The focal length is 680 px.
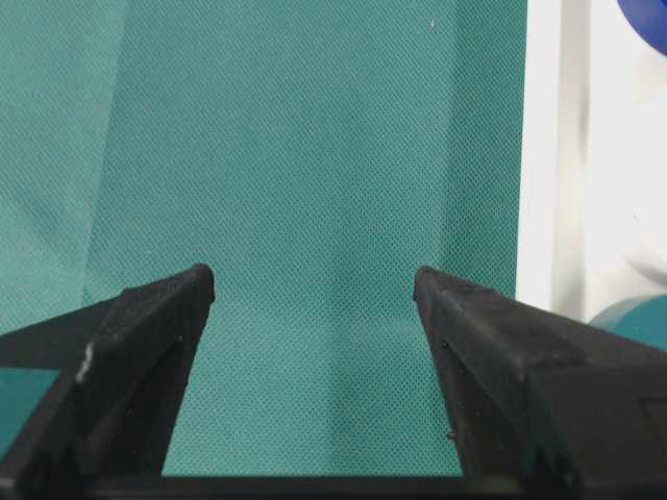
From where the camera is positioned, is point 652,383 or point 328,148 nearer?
point 652,383

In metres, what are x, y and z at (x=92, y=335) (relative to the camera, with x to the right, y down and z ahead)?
(-0.036, 0.011, 0.102)

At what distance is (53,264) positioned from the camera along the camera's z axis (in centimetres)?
22.1

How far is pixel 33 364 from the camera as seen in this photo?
0.090 m

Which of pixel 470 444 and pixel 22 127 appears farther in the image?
pixel 22 127

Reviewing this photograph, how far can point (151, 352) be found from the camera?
0.113 metres

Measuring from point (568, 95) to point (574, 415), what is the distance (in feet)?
0.648

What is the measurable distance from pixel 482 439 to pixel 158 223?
14.3cm

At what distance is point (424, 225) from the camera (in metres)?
0.239

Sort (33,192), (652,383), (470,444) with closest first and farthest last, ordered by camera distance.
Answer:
(652,383), (470,444), (33,192)

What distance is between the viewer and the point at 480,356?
11.0cm

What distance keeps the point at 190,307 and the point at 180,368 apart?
1.2 centimetres

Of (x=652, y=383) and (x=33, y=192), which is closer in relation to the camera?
(x=652, y=383)

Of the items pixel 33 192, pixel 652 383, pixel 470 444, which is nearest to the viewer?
pixel 652 383

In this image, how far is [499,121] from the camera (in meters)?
0.247

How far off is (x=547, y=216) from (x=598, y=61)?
0.292ft

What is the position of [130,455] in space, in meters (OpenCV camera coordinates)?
(-0.034, 0.034, 0.117)

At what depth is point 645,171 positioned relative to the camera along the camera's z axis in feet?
0.766

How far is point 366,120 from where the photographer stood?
0.241 m

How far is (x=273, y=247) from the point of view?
0.231 meters

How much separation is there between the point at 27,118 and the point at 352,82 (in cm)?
11.1

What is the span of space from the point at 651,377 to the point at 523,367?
0.052ft

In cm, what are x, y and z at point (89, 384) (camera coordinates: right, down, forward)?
(-3.2, 1.6, 8.9)
